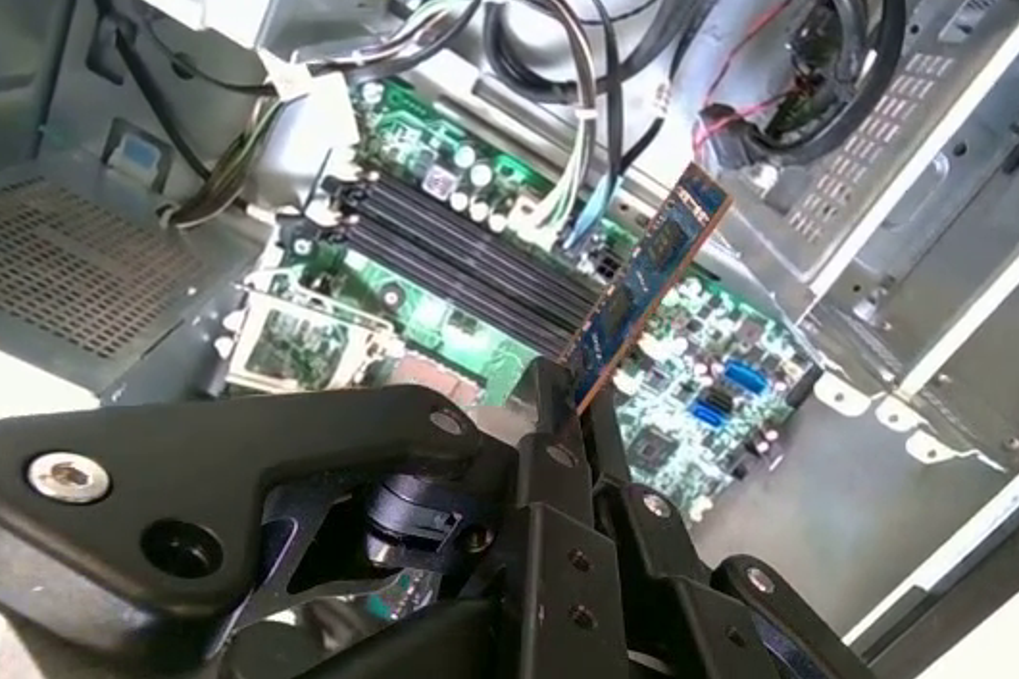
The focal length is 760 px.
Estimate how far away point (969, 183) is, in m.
0.330
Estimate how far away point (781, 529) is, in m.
0.344
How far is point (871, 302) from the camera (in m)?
0.359
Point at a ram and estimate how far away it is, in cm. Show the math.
Position in the image: (645, 281)
Edges: (575, 381), (712, 181)
Span in the image = sqrt((712 - 575)**2 + (381 - 181)**2) = 242 px
Real span ~ 4.5 cm
Depth = focal length * real span / span in the image = 760 * 4.5 / 242 = 14.1 cm
